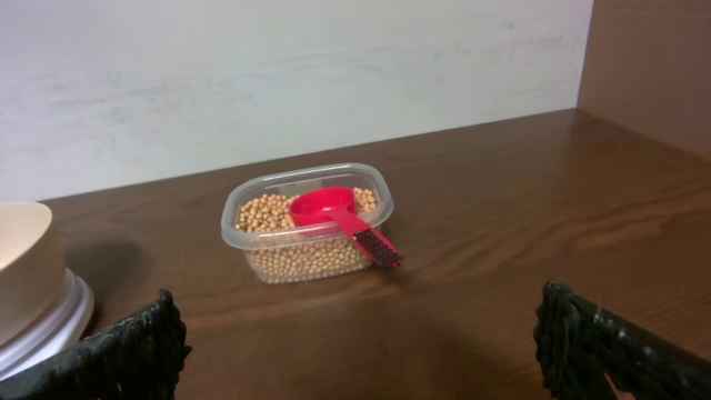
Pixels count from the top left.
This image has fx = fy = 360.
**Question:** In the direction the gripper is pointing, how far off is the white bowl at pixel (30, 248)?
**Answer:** 155 millimetres.

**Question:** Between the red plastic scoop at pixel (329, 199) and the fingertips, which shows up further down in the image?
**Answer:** The fingertips are further down in the image.

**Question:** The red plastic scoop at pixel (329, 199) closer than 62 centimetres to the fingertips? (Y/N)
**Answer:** Y

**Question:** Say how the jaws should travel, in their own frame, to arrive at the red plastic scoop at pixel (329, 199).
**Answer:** Move the gripper 25 millimetres left, 83 millimetres down and 262 millimetres forward.

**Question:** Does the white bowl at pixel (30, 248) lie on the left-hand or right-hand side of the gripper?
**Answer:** Left, as far as I can tell.

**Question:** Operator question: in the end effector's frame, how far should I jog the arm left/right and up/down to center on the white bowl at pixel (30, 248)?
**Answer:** Aligning the claw with the white bowl at pixel (30, 248) in the tool frame takes 242 millimetres left and 75 millimetres down.

